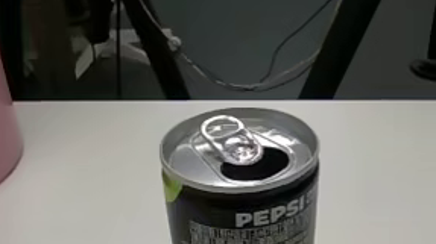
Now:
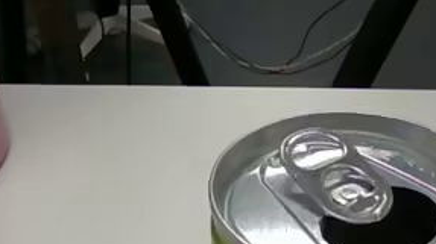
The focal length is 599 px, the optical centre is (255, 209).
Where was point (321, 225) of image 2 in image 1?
[221, 167]
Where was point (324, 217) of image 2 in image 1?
[223, 163]
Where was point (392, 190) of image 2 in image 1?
[263, 148]
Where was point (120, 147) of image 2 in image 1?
[111, 148]
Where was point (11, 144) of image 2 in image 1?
[24, 147]
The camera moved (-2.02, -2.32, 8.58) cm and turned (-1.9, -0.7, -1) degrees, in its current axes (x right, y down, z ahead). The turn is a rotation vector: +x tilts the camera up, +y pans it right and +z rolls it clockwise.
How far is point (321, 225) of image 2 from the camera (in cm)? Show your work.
In image 1: (221, 167)
Lens distortion: small
Corrected for the turn = (221, 167) rotated by (1.9, 0.7, 1) degrees = (229, 146)
Disparity in x = 229 - 321 = -92 px
Pixels from centre = 229 - 255 = -26 px
Depth = (focal length * move right - pixels from centre * move ahead) / disparity = (599 * (-2.02) - (-26) * 8.58) / (-92) = (-1209.98 - (-223.08)) / (-92) = -986.9 / (-92) = 10.7 cm
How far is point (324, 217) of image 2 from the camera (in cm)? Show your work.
In image 1: (223, 163)
Lens distortion: small
Corrected for the turn = (223, 163) rotated by (1.9, 0.7, 1) degrees = (231, 143)
Disparity in x = 231 - 324 = -93 px
Pixels from centre = 231 - 255 = -24 px
Depth = (focal length * move right - pixels from centre * move ahead) / disparity = (599 * (-2.02) - (-24) * 8.58) / (-93) = (-1209.98 - (-205.92)) / (-93) = -1004.06 / (-93) = 10.8 cm
